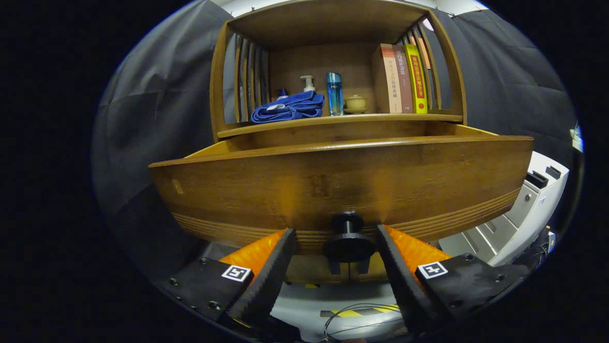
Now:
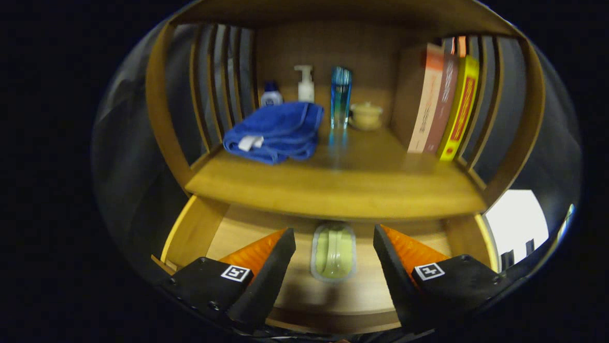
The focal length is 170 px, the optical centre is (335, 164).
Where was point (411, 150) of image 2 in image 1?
[392, 112]
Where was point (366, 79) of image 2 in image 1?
[351, 81]
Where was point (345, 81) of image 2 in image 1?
[337, 80]
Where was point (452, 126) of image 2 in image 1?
[415, 88]
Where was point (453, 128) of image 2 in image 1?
[415, 89]
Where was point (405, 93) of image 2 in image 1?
[379, 82]
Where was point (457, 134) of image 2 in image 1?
[421, 93]
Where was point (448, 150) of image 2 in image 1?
[420, 105]
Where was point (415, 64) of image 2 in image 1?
[378, 59]
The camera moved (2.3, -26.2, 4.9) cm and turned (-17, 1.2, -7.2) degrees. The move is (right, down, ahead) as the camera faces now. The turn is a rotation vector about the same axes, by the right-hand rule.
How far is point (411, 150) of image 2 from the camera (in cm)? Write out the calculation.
Match in image 1: (392, 112)
Lens distortion: too large to triangulate
Depth ≈ 37.3 cm
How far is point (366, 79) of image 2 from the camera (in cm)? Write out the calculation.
Match in image 1: (351, 81)
Lens distortion: too large to triangulate
Depth ≈ 43.5 cm
